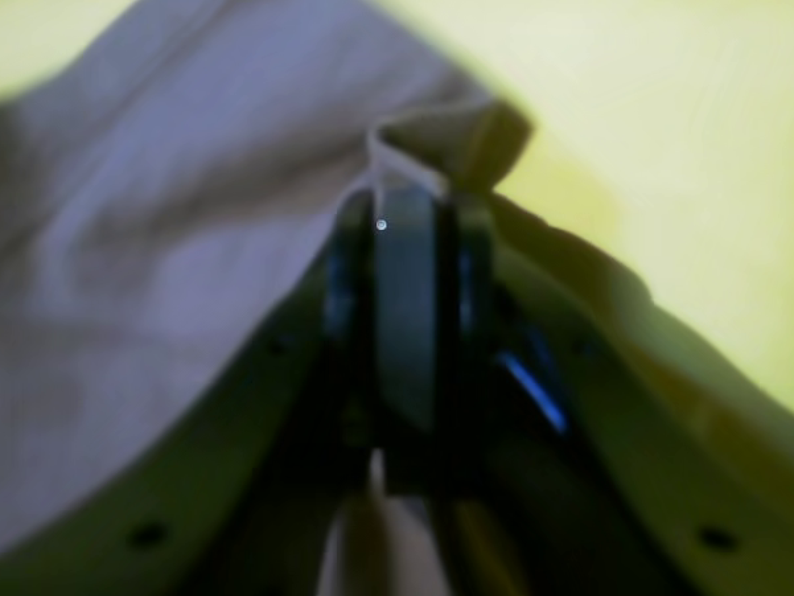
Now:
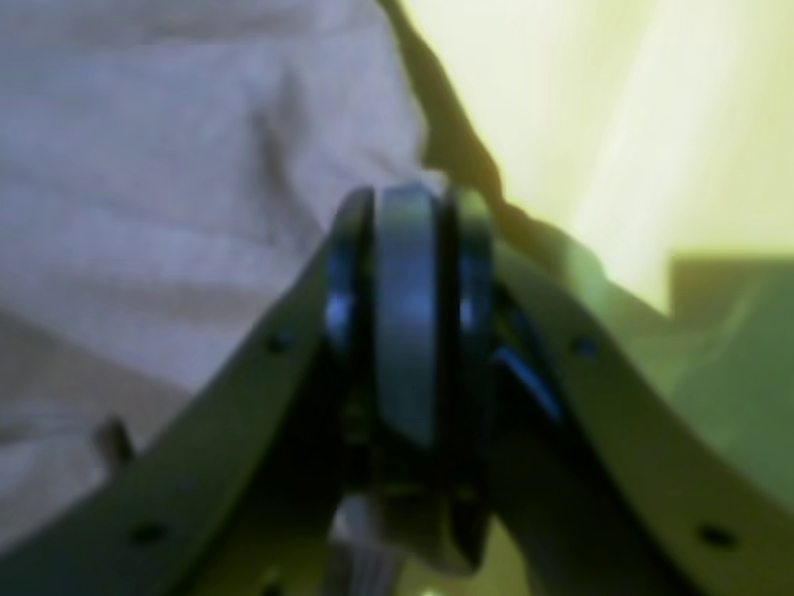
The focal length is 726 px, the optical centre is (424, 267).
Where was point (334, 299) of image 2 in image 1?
on the gripper
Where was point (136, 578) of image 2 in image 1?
on the gripper
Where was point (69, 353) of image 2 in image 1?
out of view
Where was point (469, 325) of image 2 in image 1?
on the gripper
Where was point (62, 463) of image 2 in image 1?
out of view
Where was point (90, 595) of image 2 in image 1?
on the gripper
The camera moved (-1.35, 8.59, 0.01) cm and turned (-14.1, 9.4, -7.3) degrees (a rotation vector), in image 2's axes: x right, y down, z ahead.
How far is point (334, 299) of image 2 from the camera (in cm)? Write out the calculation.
Same point in image 1: it moves with the camera, so can't triangulate
Estimated depth ≈ 9.2 cm
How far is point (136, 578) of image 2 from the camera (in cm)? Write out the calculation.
Same point in image 1: it moves with the camera, so can't triangulate
Estimated depth ≈ 5.3 cm
